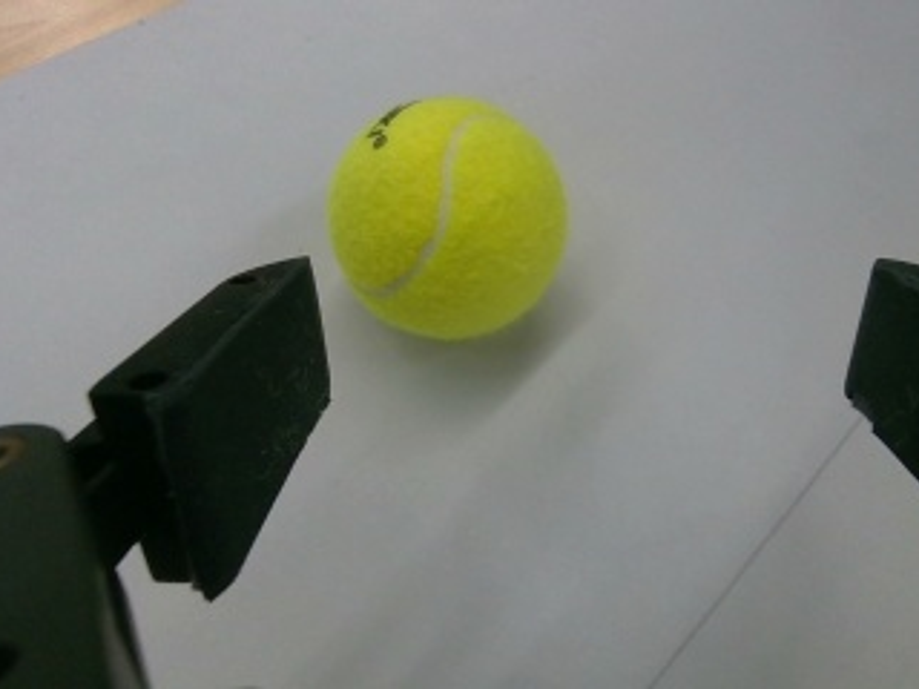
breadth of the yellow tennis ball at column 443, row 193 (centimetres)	6.0
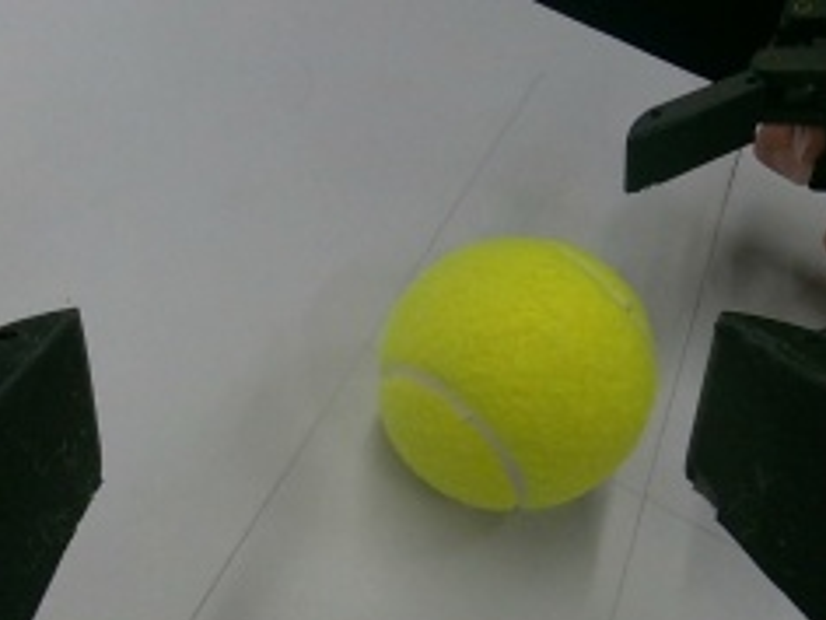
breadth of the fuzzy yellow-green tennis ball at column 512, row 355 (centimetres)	6.1
